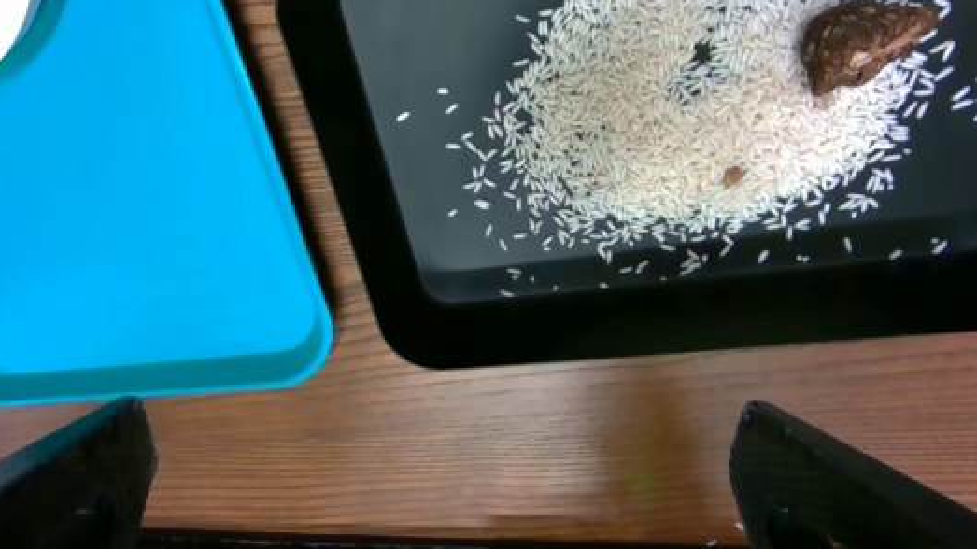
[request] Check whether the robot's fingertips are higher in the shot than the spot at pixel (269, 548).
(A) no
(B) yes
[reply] (B) yes
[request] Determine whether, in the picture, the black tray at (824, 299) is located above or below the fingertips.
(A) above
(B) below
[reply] (A) above
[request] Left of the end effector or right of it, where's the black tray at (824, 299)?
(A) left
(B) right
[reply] (B) right
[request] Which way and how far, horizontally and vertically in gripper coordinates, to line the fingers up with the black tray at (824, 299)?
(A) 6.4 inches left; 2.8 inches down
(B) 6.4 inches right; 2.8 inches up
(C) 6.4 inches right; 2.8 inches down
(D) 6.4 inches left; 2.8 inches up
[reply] (C) 6.4 inches right; 2.8 inches down
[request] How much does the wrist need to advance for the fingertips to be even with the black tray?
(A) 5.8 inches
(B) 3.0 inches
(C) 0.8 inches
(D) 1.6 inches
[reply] (A) 5.8 inches
